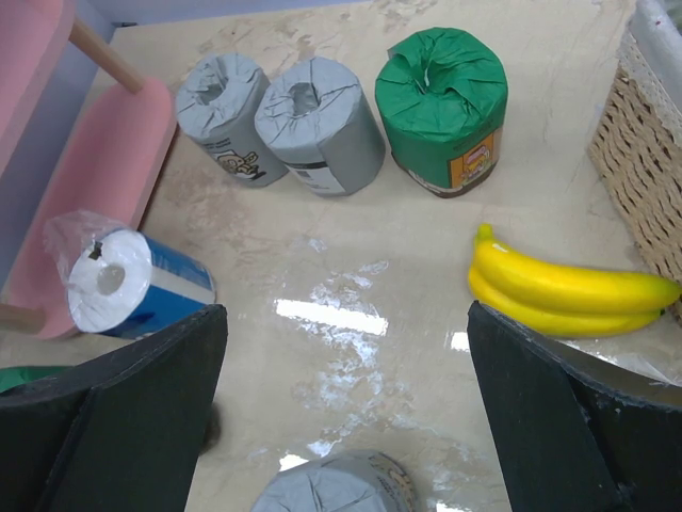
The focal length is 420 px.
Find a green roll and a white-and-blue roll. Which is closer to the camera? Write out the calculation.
Green roll: at (441, 82), depth ≈ 36.0 cm
White-and-blue roll: at (133, 285), depth ≈ 40.1 cm
Comparison: 36.0 < 40.1
Answer: green roll
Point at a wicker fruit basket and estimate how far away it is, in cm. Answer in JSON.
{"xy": [635, 146], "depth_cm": 32.2}
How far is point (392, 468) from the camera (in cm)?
34.5
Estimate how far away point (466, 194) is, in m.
0.440
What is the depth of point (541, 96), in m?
0.448
